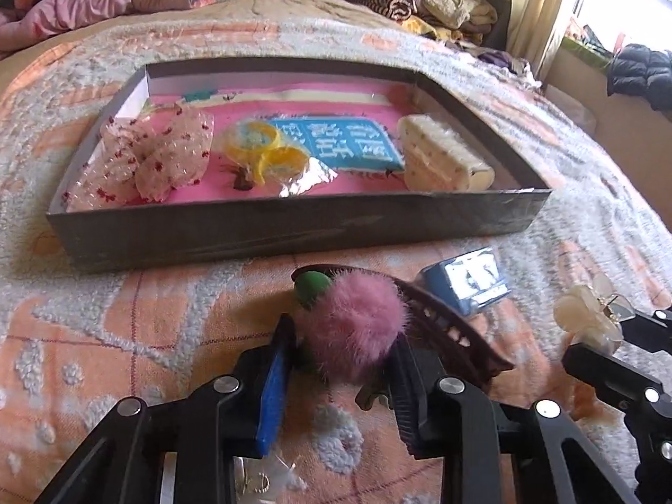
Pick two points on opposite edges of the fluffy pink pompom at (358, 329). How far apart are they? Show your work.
Real span: about 2.8 cm
Opposite edges: (322, 293), (385, 355)
Span in pixels = sqrt((385 - 322)^2 + (355 - 293)^2) = 88 px
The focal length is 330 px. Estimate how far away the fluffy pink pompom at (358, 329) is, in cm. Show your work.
Depth = focal length * real span / span in pixels = 330 * 2.8 / 88 = 10.5 cm
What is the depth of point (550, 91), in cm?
127.2
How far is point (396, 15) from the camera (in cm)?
126.8
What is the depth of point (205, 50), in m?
0.395
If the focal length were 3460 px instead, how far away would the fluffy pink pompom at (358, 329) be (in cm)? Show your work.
Depth = focal length * real span / span in pixels = 3460 * 2.8 / 88 = 110.1 cm
